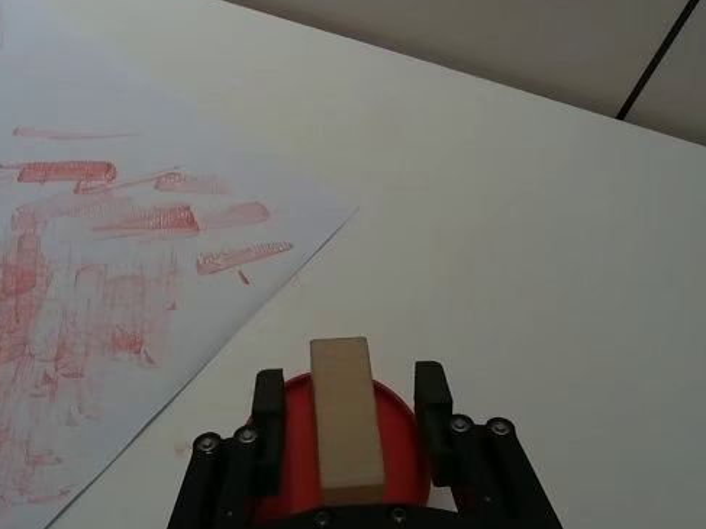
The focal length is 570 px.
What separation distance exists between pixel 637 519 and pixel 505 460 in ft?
0.32

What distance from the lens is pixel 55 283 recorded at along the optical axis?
222mm

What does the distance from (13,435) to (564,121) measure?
1.022 ft

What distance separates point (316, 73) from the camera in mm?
333

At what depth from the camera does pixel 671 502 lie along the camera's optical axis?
0.689 feet

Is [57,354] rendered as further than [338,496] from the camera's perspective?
Yes

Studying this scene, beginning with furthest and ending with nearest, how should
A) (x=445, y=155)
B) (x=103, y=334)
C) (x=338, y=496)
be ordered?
(x=445, y=155)
(x=103, y=334)
(x=338, y=496)

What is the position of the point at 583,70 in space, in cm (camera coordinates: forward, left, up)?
(33.7, -13.6, 11.5)

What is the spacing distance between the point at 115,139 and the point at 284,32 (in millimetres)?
137

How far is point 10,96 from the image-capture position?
0.921 feet

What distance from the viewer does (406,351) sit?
234 mm

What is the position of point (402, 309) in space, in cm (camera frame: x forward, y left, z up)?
(24.8, -2.1, -1.9)

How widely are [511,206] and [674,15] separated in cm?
13.3

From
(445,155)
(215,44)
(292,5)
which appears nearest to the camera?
(445,155)

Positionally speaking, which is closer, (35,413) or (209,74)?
(35,413)

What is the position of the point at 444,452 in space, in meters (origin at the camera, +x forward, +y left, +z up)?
(0.145, -0.023, -0.047)

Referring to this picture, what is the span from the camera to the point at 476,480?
0.13 meters

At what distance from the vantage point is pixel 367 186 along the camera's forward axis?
0.945ft

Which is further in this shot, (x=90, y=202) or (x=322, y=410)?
(x=90, y=202)

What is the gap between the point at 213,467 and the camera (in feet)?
0.46

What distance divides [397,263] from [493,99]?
0.14 meters

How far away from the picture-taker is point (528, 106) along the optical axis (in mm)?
337

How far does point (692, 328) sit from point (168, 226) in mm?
240
